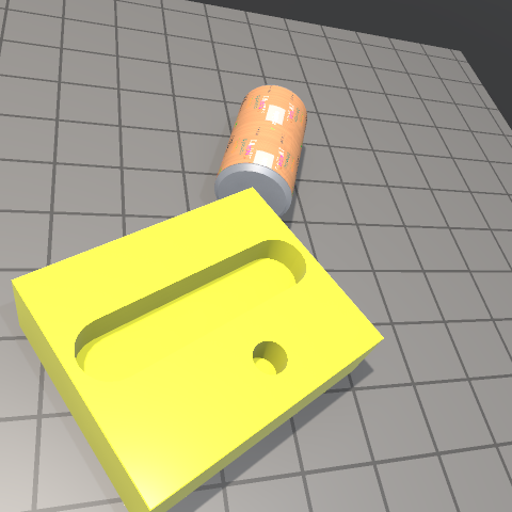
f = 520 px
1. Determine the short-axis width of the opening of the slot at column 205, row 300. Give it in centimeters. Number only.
4.1
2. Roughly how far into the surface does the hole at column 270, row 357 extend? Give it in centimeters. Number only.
2.5
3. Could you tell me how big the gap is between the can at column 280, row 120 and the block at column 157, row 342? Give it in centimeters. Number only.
1.1
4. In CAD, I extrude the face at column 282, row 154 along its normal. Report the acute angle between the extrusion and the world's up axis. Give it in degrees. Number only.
23
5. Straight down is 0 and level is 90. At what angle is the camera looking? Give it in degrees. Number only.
39
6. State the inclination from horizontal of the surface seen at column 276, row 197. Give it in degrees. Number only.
90
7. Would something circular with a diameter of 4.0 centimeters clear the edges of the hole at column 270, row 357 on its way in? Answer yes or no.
no
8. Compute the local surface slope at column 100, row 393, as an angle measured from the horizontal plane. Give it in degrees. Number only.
0
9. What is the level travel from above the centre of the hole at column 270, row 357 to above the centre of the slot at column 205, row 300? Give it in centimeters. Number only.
5.6
